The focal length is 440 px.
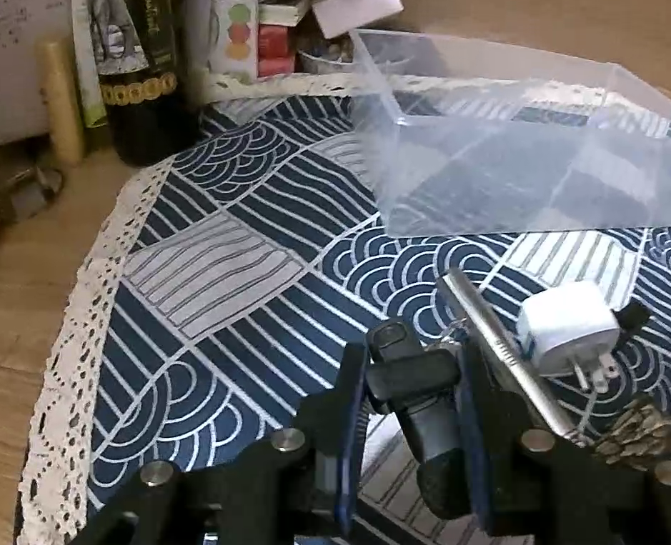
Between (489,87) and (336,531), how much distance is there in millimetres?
381

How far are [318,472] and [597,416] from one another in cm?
14.5

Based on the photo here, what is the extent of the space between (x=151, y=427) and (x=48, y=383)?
6.2 centimetres

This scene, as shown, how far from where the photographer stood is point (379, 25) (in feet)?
1.11

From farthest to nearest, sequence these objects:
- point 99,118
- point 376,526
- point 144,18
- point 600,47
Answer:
point 600,47 → point 99,118 → point 144,18 → point 376,526

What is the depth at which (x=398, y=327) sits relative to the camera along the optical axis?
0.13 m

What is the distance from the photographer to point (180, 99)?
278 mm

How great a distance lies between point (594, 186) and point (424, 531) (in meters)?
0.21

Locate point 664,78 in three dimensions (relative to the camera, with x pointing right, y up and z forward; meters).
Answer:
(0.409, 0.247, 0.399)

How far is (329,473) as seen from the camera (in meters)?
0.07

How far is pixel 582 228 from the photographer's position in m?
0.24

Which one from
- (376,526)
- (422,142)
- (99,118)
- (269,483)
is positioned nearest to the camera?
(269,483)

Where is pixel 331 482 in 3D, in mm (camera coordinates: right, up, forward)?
(-2, -36, 69)

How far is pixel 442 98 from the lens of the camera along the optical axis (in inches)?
13.93

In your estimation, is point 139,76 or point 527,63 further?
point 527,63

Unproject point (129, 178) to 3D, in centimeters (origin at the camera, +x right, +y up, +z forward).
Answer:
(-14.4, 6.1, 27.3)

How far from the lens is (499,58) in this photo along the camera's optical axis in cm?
31.4

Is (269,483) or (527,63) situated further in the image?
(527,63)

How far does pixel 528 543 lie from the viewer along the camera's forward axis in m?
0.12

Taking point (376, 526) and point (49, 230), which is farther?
point (49, 230)

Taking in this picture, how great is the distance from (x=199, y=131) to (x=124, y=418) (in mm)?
226

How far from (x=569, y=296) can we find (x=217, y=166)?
0.22 meters

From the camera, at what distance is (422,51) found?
308mm
